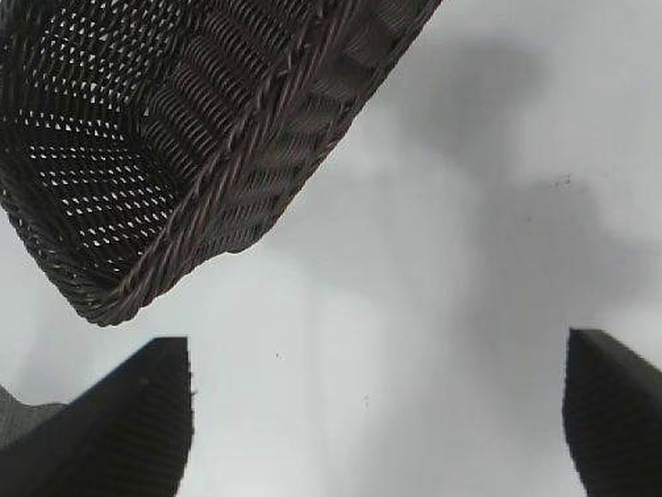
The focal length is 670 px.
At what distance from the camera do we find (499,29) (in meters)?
0.321

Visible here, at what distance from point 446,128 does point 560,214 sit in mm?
71

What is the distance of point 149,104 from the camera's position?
41.1cm

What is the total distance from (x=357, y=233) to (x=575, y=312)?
113 mm

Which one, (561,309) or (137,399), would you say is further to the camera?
(561,309)

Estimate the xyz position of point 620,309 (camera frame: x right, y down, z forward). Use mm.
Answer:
(120, 25, 277)

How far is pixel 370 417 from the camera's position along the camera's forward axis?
327 mm

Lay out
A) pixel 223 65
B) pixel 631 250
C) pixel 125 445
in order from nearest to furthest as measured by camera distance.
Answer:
pixel 125 445 < pixel 631 250 < pixel 223 65

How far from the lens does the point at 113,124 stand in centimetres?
40.6

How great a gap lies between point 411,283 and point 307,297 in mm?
59

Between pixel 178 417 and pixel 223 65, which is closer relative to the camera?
pixel 178 417

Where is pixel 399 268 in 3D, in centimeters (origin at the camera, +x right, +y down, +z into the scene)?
(3.4, 1.0, 33.0)

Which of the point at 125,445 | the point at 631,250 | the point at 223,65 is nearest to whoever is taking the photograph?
the point at 125,445

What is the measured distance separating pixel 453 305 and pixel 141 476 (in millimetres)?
228

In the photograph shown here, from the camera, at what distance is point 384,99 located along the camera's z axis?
0.347m

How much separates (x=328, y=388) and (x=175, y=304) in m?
0.113

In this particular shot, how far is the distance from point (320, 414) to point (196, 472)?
0.086m

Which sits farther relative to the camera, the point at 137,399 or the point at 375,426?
the point at 375,426

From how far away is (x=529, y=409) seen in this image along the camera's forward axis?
29.0 centimetres

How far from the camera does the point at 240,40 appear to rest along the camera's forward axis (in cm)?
38.1

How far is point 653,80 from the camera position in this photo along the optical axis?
28.2 cm

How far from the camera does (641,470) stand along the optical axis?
0.093 m

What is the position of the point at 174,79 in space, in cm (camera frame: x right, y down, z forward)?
(-9.3, -10.1, 40.3)
